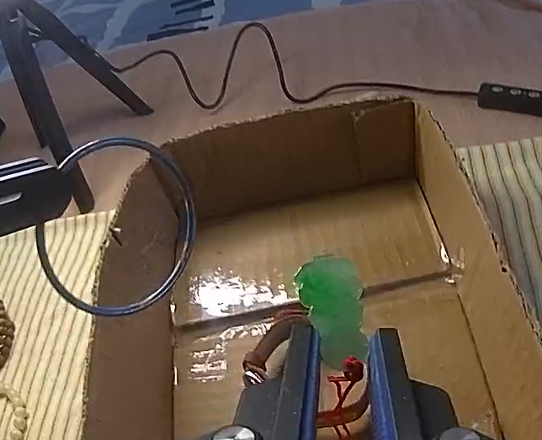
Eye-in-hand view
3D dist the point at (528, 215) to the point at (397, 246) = 0.08 m.
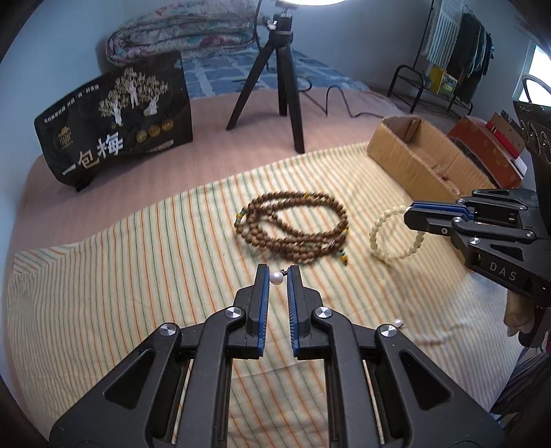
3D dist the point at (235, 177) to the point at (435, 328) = 0.29 m.
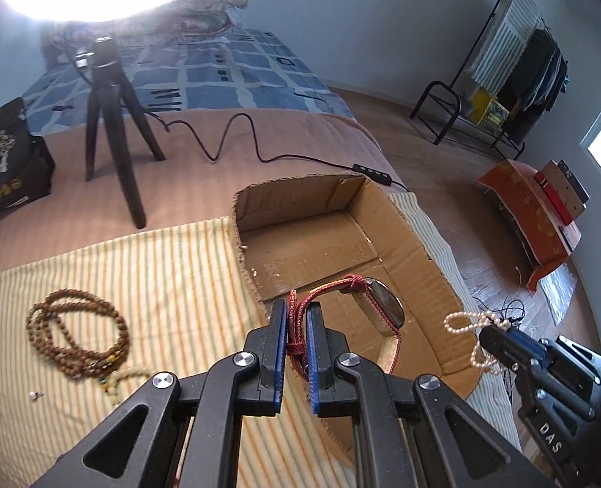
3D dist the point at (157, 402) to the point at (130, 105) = 0.29 m.
